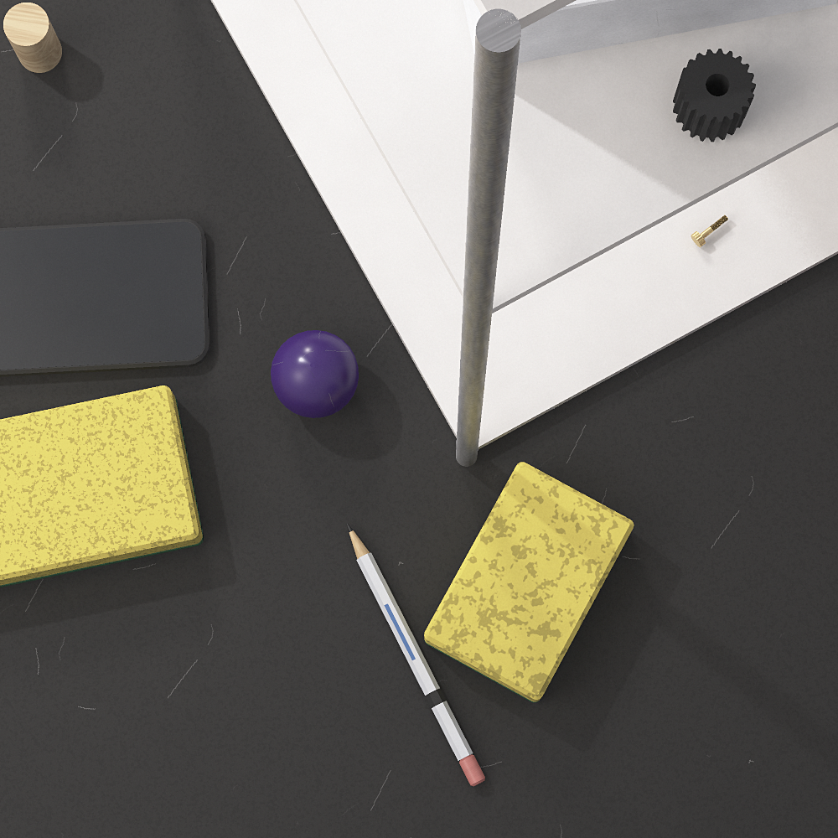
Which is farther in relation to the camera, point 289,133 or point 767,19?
point 289,133

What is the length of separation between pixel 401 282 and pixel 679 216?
132mm

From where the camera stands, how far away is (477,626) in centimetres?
103.5

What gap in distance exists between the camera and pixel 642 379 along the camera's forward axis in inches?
42.58

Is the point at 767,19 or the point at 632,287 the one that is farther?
the point at 632,287

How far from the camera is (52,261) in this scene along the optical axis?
1.085 metres

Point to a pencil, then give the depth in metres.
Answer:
[416,661], 1.053 metres

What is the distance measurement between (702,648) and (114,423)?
0.930ft

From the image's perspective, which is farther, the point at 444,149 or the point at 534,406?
the point at 534,406

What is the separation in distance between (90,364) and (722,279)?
29.3 centimetres

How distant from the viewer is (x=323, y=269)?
3.582 ft

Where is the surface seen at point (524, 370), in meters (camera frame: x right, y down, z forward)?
(0.048, -0.022, 1.075)

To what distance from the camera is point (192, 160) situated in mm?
1101

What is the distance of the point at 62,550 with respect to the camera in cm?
104.3

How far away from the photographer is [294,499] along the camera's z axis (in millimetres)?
1073

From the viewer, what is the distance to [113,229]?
108.7 cm

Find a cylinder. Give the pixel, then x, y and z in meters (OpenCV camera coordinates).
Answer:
[33,37], at (-0.176, -0.174, 1.072)

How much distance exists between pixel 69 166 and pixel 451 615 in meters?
0.280

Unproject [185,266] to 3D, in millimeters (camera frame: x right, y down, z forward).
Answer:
(-108, -70, 1084)
